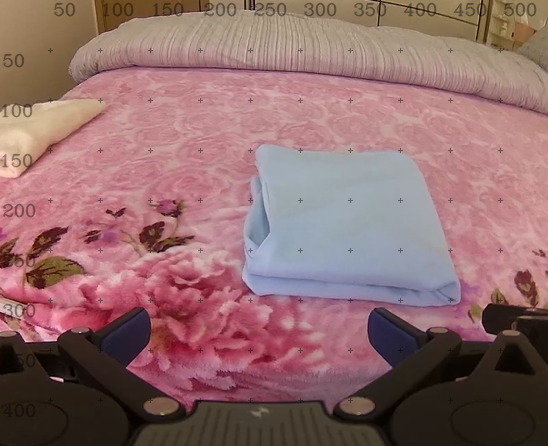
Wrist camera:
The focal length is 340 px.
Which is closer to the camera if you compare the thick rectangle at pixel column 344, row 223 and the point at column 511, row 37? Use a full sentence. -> Comparing the thick rectangle at pixel column 344, row 223 with the point at column 511, row 37, the nearer to the camera is the thick rectangle at pixel column 344, row 223.
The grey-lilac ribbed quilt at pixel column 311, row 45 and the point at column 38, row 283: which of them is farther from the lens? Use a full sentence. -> Between the grey-lilac ribbed quilt at pixel column 311, row 45 and the point at column 38, row 283, the object deeper in the scene is the grey-lilac ribbed quilt at pixel column 311, row 45.
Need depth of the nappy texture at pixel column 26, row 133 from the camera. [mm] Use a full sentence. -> The nappy texture at pixel column 26, row 133 sits 462 mm from the camera.
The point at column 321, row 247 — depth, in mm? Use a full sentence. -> From the look of it, the point at column 321, row 247 is 308 mm from the camera.
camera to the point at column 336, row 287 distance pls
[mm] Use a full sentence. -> The photo places the point at column 336, row 287 at a depth of 313 mm.
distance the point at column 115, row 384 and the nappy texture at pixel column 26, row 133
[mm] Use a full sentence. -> A string stretched from the point at column 115, row 384 to the nappy texture at pixel column 26, row 133 would measure 600 mm.
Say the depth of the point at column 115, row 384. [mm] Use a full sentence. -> In this image, the depth of the point at column 115, row 384 is roughly 64 mm.
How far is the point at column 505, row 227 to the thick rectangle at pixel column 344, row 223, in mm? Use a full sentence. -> Measured point to point, the point at column 505, row 227 and the thick rectangle at pixel column 344, row 223 are 290 mm apart.
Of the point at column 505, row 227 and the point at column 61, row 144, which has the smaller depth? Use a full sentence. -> Between the point at column 505, row 227 and the point at column 61, row 144, the one more in the foreground is the point at column 505, row 227.
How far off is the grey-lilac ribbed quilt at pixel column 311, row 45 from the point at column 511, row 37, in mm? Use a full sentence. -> The distance from the point at column 511, row 37 to the grey-lilac ribbed quilt at pixel column 311, row 45 is 1512 mm.
